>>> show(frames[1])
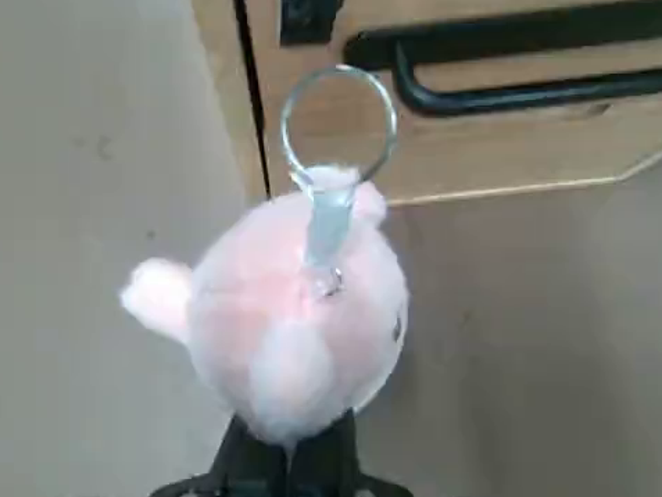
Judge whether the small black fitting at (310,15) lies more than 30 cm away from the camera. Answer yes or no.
No.
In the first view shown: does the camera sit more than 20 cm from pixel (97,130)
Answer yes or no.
Yes.
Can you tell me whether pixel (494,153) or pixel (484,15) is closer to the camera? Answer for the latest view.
pixel (484,15)
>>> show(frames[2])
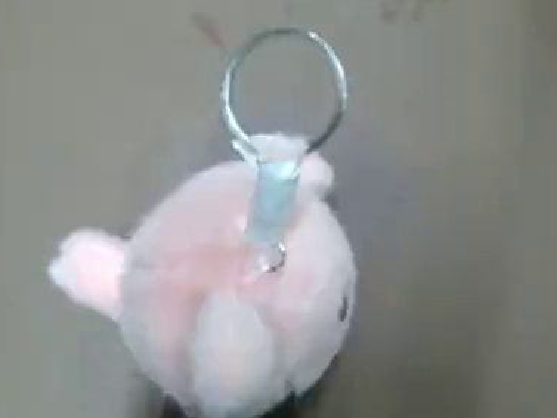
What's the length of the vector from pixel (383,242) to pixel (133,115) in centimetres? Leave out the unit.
11.8
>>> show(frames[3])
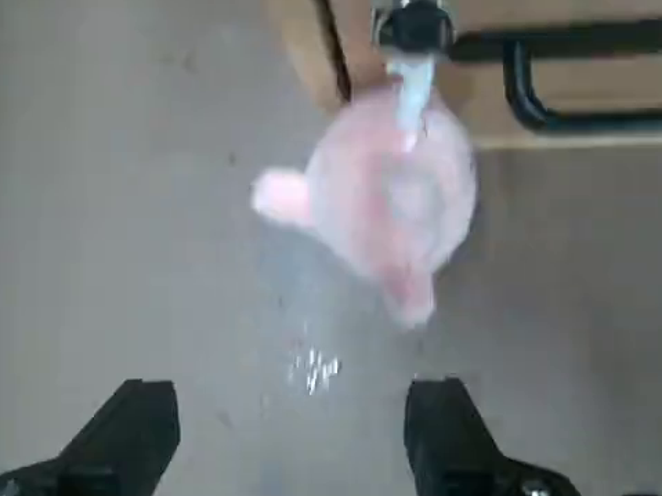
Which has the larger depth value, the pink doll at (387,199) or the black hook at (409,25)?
pink doll
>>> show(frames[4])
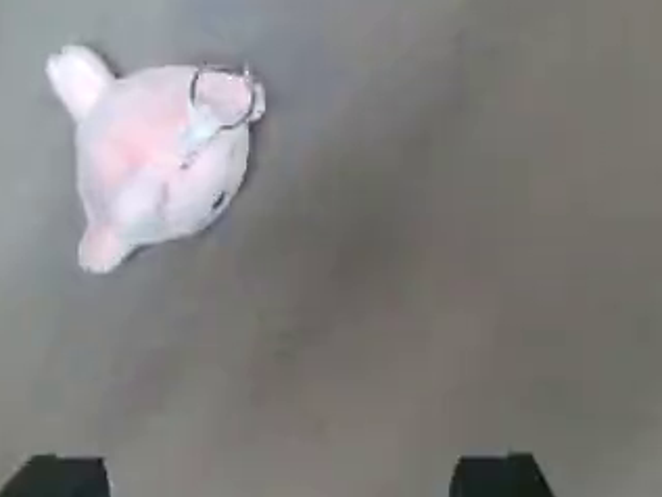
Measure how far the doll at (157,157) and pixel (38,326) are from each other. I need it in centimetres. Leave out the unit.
13.8
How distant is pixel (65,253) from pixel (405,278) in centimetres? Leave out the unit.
17.1
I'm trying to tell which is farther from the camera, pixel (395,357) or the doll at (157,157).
pixel (395,357)
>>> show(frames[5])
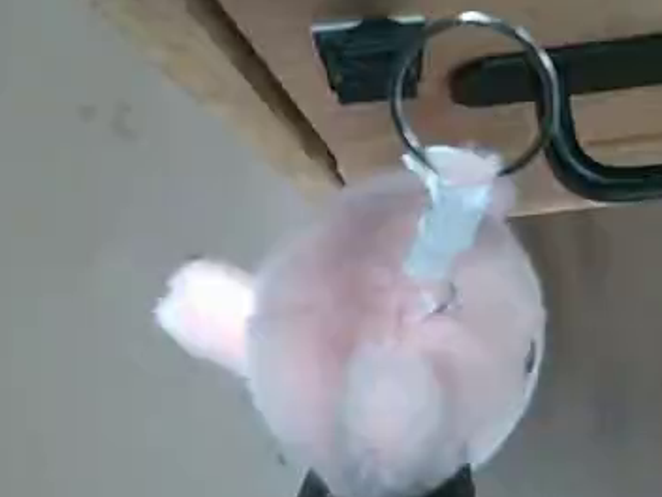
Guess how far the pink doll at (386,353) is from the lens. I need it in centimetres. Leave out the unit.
13.3
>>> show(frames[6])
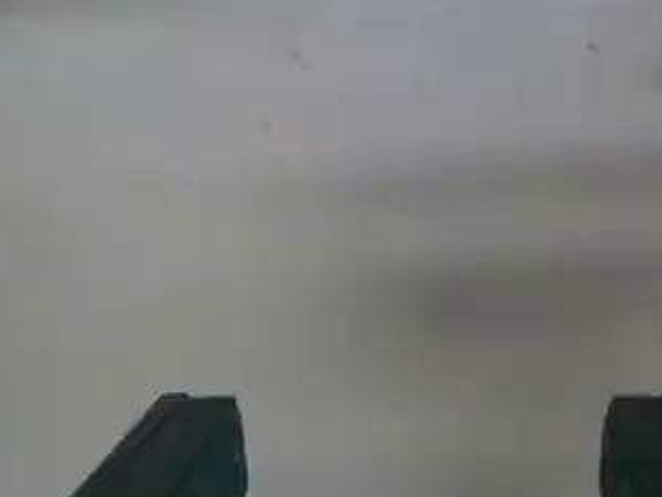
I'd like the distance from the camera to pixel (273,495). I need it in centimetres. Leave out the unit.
67.0
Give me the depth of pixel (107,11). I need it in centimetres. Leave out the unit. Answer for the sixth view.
58.6
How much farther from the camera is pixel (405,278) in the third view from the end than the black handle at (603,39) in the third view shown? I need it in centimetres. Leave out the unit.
24.2
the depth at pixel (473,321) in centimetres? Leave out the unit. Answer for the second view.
23.0
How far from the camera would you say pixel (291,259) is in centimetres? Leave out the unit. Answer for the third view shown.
44.6
